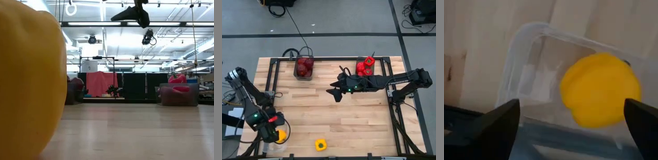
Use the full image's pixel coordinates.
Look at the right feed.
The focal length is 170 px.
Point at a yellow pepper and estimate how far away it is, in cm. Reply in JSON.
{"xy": [599, 88], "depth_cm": 16.9}
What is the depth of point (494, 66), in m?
0.22
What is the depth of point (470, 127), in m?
0.07
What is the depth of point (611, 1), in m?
0.21
